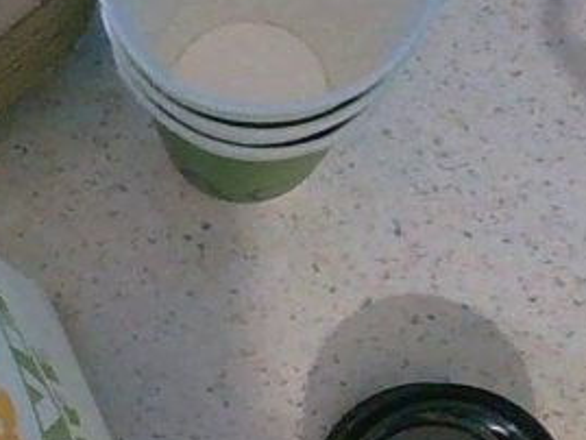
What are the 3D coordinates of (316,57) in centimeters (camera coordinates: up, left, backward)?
(5.5, -0.7, -30.0)

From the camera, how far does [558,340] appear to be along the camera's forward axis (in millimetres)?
353

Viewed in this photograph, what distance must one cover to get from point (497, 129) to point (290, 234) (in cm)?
9.7

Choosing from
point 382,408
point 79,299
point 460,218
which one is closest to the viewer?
point 382,408

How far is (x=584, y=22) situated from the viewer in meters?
0.386

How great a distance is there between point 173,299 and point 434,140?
0.127 meters

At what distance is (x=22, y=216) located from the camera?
34.3 centimetres

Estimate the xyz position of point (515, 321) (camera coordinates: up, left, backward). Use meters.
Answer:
(-0.041, -0.088, -0.353)

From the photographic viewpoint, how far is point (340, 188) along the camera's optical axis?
1.176ft

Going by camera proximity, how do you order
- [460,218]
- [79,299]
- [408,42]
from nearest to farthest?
[408,42], [79,299], [460,218]

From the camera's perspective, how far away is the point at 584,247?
36.3 cm

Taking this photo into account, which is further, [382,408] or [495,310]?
[495,310]

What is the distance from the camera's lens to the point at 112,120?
35.6 centimetres

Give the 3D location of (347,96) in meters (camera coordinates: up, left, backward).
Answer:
(0.030, -0.013, -0.220)

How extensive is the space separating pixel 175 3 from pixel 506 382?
19.8cm

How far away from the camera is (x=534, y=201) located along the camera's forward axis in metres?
0.365

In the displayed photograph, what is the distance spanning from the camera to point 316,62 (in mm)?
301

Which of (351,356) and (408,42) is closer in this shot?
(408,42)

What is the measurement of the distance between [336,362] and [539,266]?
0.091m

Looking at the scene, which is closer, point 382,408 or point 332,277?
point 382,408

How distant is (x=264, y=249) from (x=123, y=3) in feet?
0.495

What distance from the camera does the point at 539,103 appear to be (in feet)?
1.232

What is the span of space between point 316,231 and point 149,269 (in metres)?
0.070
